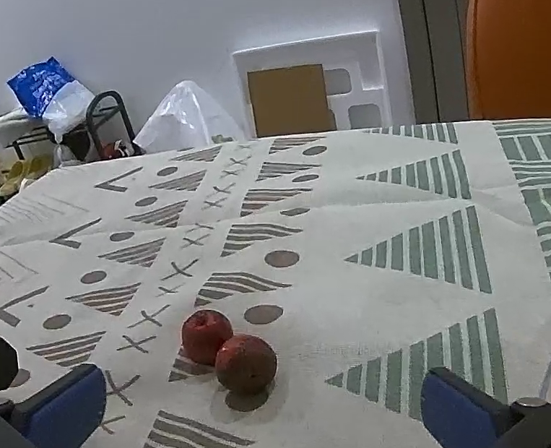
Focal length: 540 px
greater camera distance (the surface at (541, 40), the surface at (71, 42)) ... surface at (71, 42)
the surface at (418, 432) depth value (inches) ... 7.3
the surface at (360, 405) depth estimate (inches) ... 8.0
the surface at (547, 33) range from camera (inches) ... 20.7
